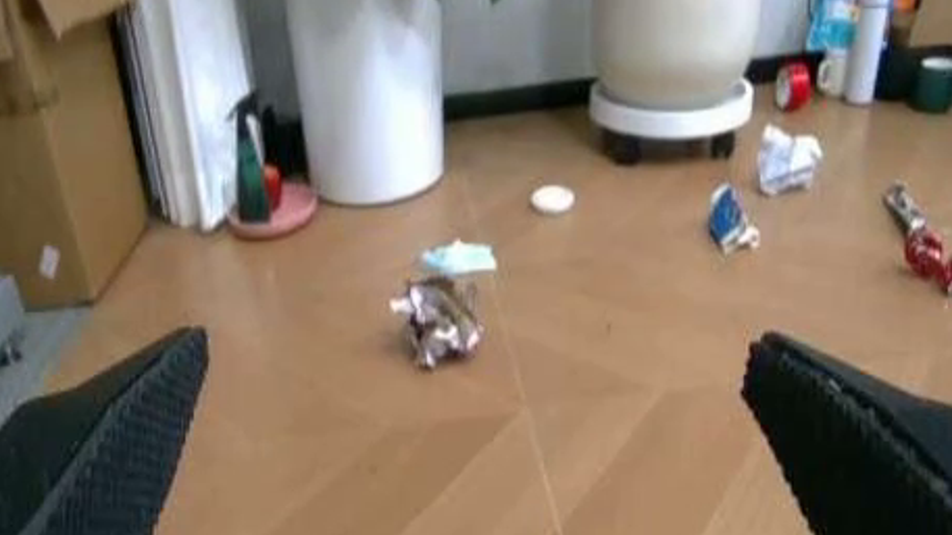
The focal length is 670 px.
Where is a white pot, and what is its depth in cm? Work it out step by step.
Pixel: (365, 28)
Edge pixels: (299, 86), (441, 76)
Size in pixels = √((441 − 299)² + (86 − 76)²) = 142 px
Real size ≈ 33.6 cm
Distance from the camera = focal length × real size / size in pixels = 670 × 33.6 / 142 = 158.5 cm
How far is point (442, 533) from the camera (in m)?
0.820
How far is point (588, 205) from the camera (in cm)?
151.5
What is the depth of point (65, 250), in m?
1.313
